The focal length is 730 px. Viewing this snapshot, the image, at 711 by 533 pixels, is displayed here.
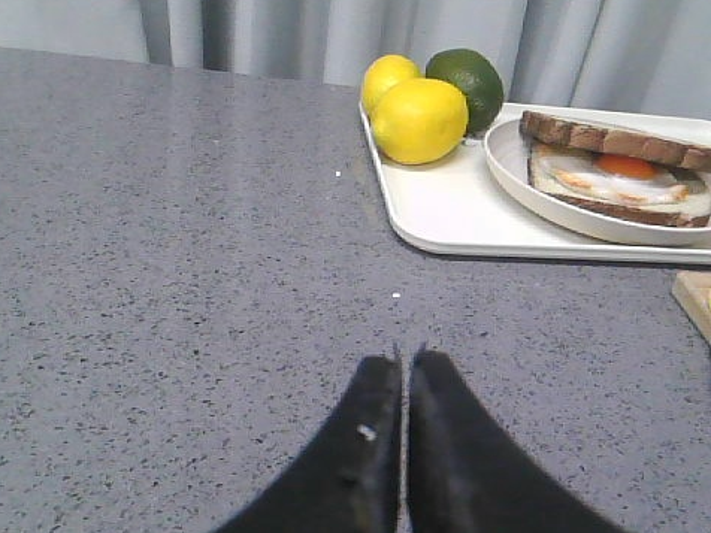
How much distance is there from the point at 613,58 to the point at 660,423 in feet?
1.579

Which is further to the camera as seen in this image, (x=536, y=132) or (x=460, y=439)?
(x=536, y=132)

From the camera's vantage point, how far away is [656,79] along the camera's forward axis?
2.510ft

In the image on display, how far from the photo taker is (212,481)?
11.38 inches

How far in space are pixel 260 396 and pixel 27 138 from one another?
30.9cm

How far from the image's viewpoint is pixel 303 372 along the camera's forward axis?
346 mm

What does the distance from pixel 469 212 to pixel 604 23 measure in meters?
0.319

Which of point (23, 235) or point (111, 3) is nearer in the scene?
point (23, 235)

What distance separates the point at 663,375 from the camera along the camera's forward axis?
1.220 ft

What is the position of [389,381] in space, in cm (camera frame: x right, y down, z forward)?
(0.5, 1.7, 11.0)

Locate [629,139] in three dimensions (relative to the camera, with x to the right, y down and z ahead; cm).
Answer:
(19.0, -8.8, 49.6)

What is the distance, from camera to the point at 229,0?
0.687m

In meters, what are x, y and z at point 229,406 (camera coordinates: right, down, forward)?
(-0.054, 0.060, 0.323)

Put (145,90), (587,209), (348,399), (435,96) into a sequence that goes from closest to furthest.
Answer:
(348,399) < (587,209) < (435,96) < (145,90)

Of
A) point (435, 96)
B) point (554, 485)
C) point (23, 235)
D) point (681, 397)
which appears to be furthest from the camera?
point (435, 96)

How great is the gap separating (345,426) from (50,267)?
342 millimetres

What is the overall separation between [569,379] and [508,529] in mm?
307

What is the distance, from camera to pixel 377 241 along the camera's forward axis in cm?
45.8

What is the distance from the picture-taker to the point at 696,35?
2.419ft

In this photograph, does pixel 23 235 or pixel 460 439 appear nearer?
pixel 460 439

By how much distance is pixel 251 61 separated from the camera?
2.309ft

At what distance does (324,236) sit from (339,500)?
38.0cm

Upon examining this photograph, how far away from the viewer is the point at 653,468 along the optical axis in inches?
12.41
